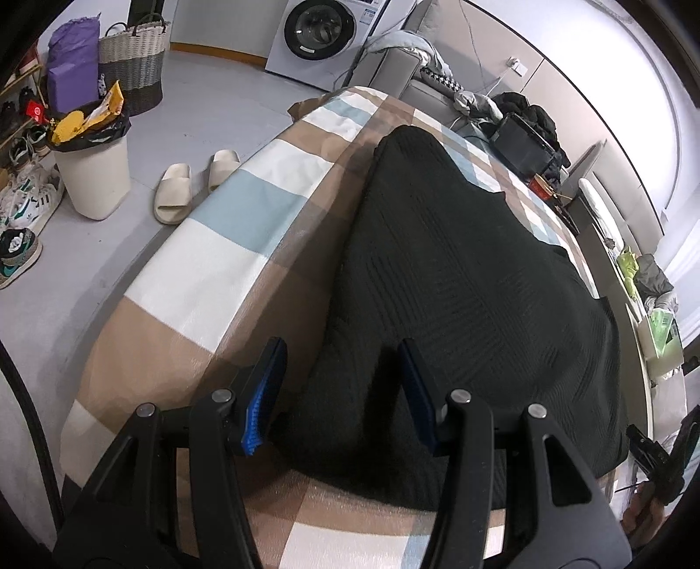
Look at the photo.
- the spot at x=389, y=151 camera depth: 10.7 in.
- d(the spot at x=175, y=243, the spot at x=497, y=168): 24.9 in.
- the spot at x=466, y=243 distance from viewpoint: 9.4 in.
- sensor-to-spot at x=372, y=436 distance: 4.2 in.
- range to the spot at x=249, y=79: 64.5 in.
